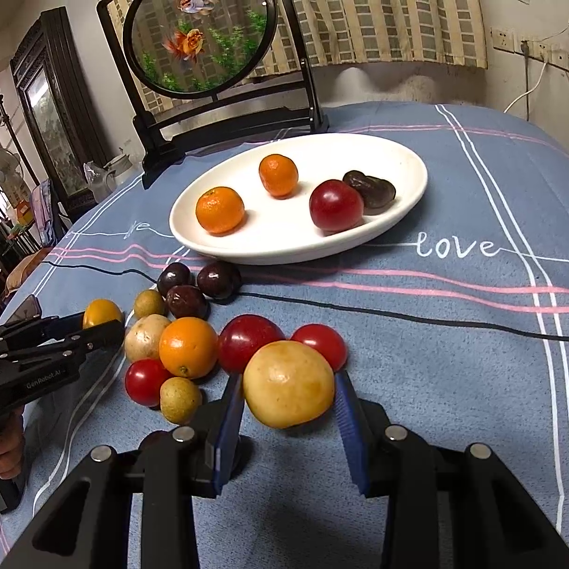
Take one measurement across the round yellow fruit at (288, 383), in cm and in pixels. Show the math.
Real size ≈ 3.6 cm
Opposite edges: (277, 341), (300, 424)
Size in the image = √((300 - 277)² + (424 - 341)²) = 86 px
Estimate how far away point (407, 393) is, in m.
0.134
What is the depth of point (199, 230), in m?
0.265
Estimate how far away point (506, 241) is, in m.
0.173
